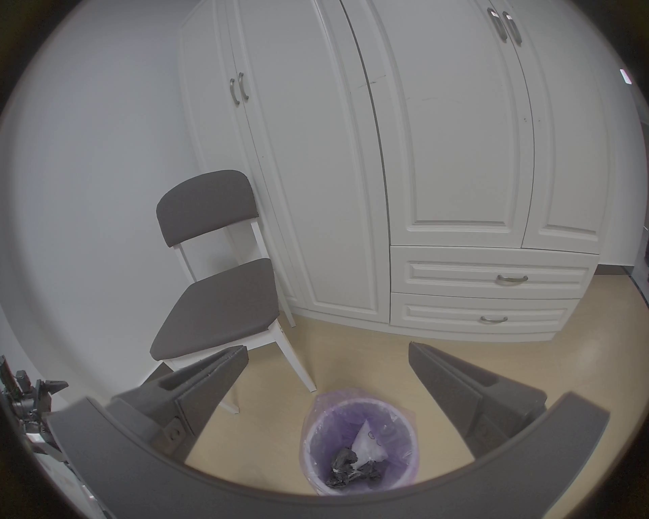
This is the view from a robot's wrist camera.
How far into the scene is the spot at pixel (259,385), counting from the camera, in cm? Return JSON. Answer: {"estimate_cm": 62.0}
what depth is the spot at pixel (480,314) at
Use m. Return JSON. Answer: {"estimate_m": 0.473}
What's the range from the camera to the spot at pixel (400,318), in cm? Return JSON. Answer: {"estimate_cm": 64.0}
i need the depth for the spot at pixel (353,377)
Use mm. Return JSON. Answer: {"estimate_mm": 594}
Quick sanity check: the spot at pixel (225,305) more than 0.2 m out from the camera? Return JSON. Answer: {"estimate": true}
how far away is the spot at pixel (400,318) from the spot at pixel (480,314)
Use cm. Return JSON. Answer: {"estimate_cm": 30.0}
